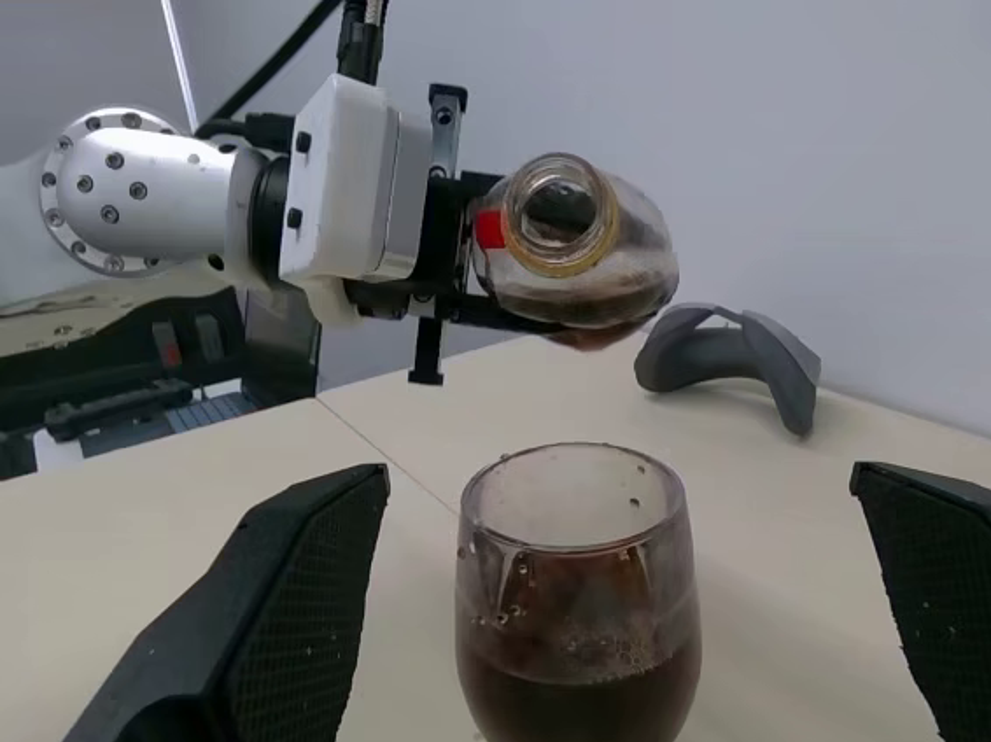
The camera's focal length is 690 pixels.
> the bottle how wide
60 mm.
